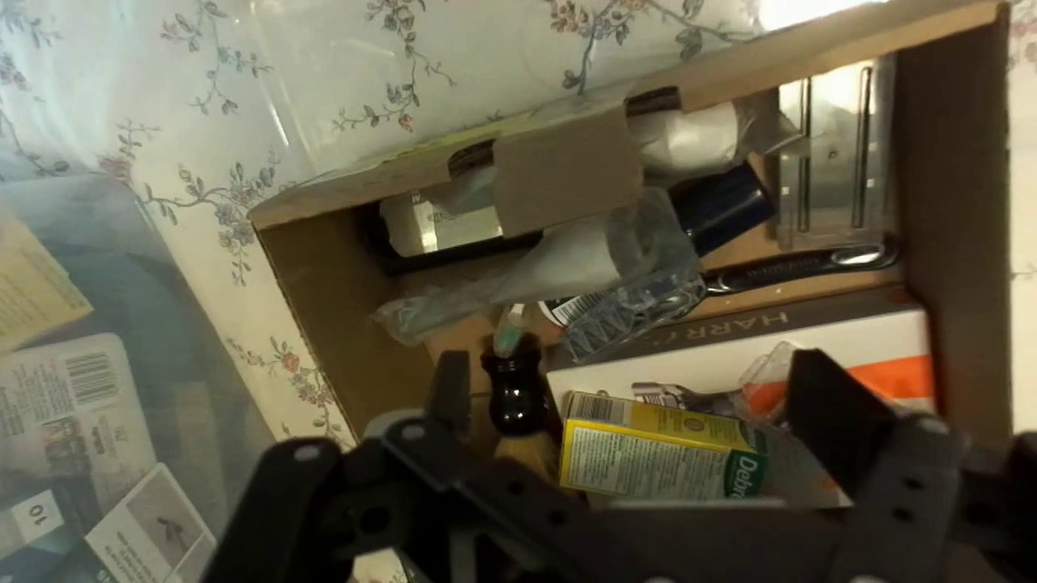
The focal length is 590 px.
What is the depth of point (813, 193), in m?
0.28
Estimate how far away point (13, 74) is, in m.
0.35
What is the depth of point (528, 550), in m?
0.08
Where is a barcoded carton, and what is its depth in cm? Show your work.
Location: (646, 450)
Edge pixels: (563, 438), (765, 472)
Apparent size = sqrt((765 - 563)**2 + (472 - 438)**2) = 205 px
Actual size ~ 10.6 cm
Depth = focal length * actual size / apparent size = 590 * 10.6 / 205 = 30.5 cm
